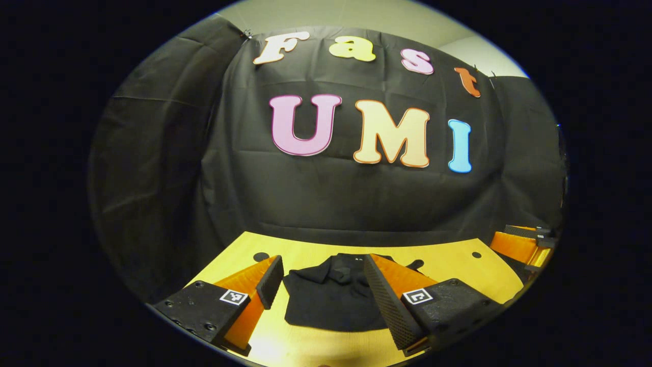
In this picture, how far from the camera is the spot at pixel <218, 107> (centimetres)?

59.2 centimetres

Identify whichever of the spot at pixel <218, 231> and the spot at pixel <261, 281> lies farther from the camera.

the spot at pixel <218, 231>

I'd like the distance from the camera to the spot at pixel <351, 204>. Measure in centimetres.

65.4 centimetres

